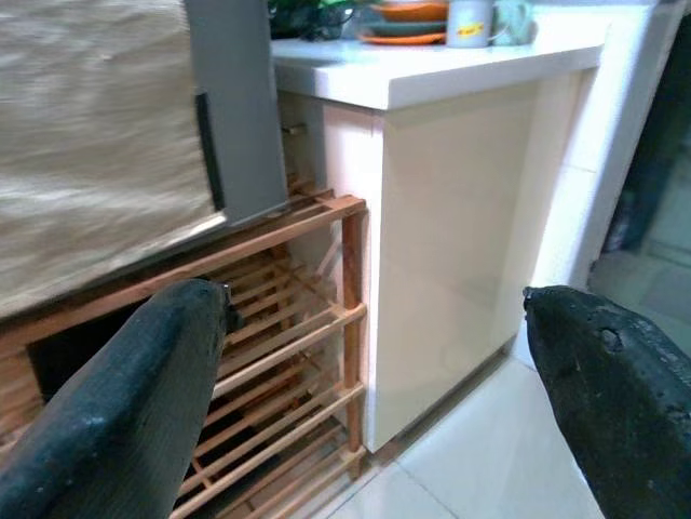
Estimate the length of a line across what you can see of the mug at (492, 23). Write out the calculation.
True span ≈ 14.2 cm
Endpoints: (447, 23), (531, 23)
Span in pixels = 531 - 447 = 84 px
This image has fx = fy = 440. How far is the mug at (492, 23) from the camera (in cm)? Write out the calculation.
Depth = focal length × true span / span in pixels = 440 × 14.2 / 84 = 74.4 cm
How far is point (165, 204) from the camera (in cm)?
42.9
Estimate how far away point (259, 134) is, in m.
0.469
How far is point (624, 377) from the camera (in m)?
0.069
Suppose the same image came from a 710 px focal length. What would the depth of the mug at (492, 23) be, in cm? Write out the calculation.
Depth = focal length × true span / span in pixels = 710 × 14.2 / 84 = 120.0 cm
